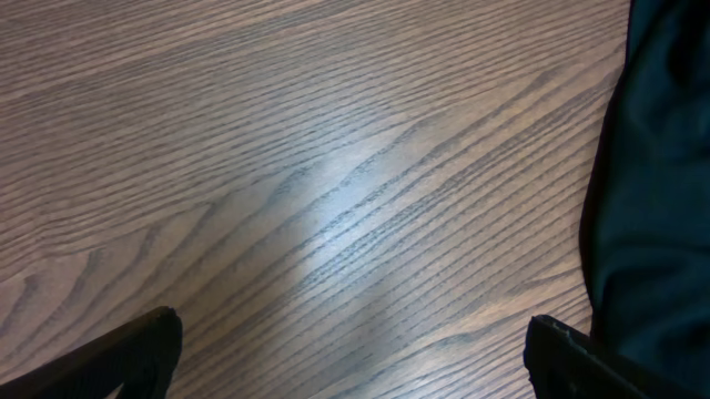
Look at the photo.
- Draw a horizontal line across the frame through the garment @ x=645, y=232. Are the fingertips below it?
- Yes.
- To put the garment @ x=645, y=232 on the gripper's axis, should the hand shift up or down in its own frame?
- Move the gripper down.
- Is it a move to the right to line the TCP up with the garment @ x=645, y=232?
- yes
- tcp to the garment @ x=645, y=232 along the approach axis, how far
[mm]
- The garment @ x=645, y=232: 130 millimetres.
